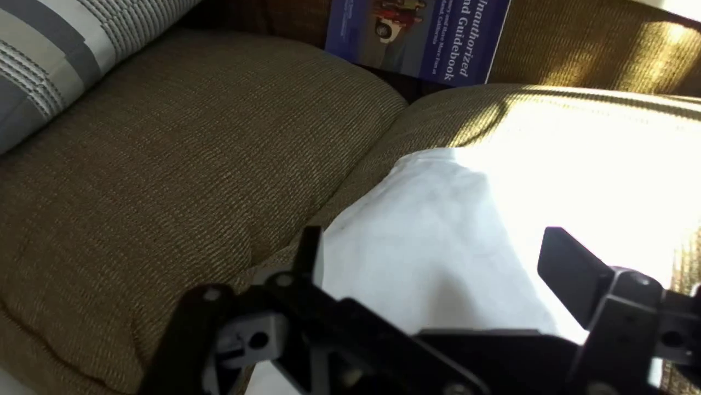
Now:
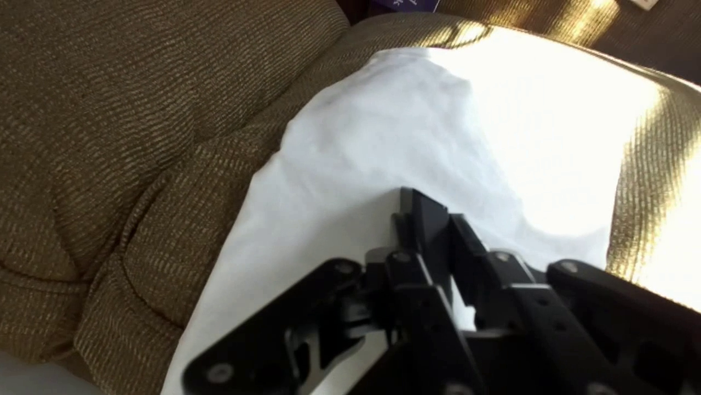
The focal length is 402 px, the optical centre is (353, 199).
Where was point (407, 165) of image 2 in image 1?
[414, 289]
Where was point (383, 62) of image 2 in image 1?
[400, 172]
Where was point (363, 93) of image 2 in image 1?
[374, 213]
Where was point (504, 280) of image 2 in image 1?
on the gripper
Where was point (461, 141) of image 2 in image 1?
[476, 255]
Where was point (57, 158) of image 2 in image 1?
[136, 296]
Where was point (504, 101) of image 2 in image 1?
[527, 199]
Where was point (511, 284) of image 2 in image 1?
on the gripper
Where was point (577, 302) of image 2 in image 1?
on the gripper
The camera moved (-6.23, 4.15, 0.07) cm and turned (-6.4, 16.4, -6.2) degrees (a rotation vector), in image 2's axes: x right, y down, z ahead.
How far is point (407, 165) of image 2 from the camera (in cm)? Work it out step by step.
Match in image 1: (414, 289)
Lens distortion: small
Without the rotation = (414, 289) rotated by (6.4, -16.4, 6.2) degrees = (291, 242)
Shift in x = 291 − 407 = -116 px
Pixels from centre = 291 − 353 = -62 px
Depth = (focal length × move right − pixels from centre × move ahead) / shift = (402 × (-6.23) − (-62) × 0.07) / (-116) = (-2504.46 − (-4.34)) / (-116) = -2500.12 / (-116) = 21.6 cm
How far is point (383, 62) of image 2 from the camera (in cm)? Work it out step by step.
Match in image 1: (400, 172)
Lens distortion: small
Without the rotation = (400, 172) rotated by (6.4, -16.4, 6.2) degrees = (289, 125)
Shift in x = 289 − 383 = -94 px
Pixels from centre = 289 − 353 = -64 px
Depth = (focal length × move right − pixels from centre × move ahead) / shift = (402 × (-6.23) − (-64) × 0.07) / (-94) = (-2504.46 − (-4.48)) / (-94) = -2499.98 / (-94) = 26.6 cm
